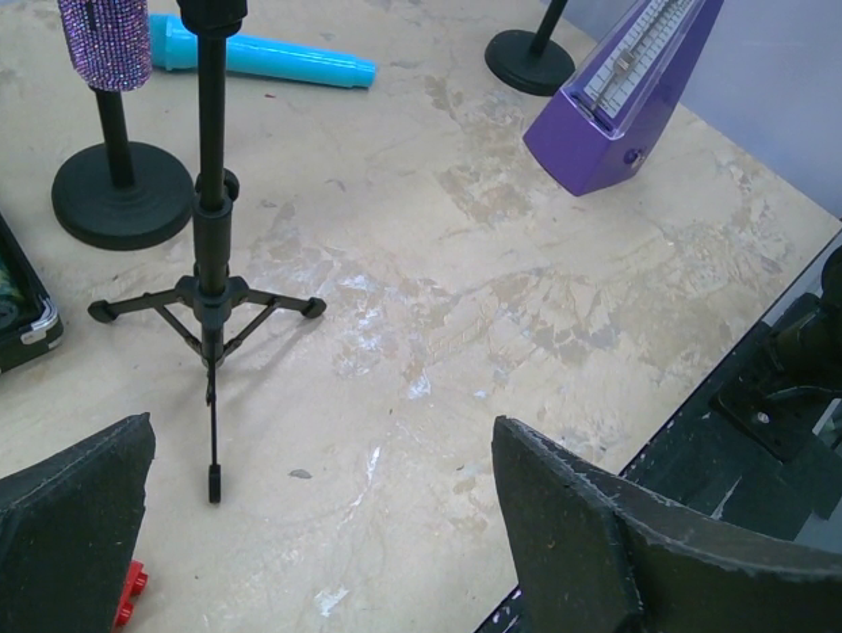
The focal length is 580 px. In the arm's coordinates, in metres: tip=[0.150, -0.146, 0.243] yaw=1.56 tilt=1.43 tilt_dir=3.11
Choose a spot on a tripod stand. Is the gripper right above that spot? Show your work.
Tripod stand: at (211, 292)
Going straight down, the gripper lands at: (268, 590)
Error right in the image ≈ -0.048 m
Error up in the image ≈ 0.134 m
Image right, in the arm's axes = (cos(yaw), sin(yaw)) = (cos(1.56), sin(1.56)) = (0.011, 1.000)
Image up, in the arm's axes = (-sin(yaw), cos(yaw)) = (-1.000, 0.011)
Move = error right × image right + error up × image up = -0.048 × (0.011, 1.000) + 0.134 × (-1.000, 0.011) = (-0.135, -0.047) m
Target = tip + move = (0.150, -0.146) + (-0.135, -0.047) = (0.015, -0.193) m
Distance to move = √((-0.135)² + (-0.047)²) = 0.143 m
Lined up (within 0.02 m)? 0.143 ≥ 0.02, so no
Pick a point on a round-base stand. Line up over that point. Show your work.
Round-base stand: at (115, 217)
Going straight down, the gripper lands at: (268, 590)
Error right in the image ≈ -0.139 m
Error up in the image ≈ 0.256 m
Image right, in the arm's axes = (cos(yaw), sin(yaw)) = (cos(1.56), sin(1.56)) = (0.011, 1.000)
Image up, in the arm's axes = (-sin(yaw), cos(yaw)) = (-1.000, 0.011)
Move = error right × image right + error up × image up = -0.139 × (0.011, 1.000) + 0.256 × (-1.000, 0.011) = (-0.258, -0.136) m
Target = tip + move = (0.150, -0.146) + (-0.258, -0.136) = (-0.108, -0.282) m
Distance to move = √((-0.258)² + (-0.136)²) = 0.292 m
Lined up already (within 0.02 m)? 0.292 ≥ 0.02, so no
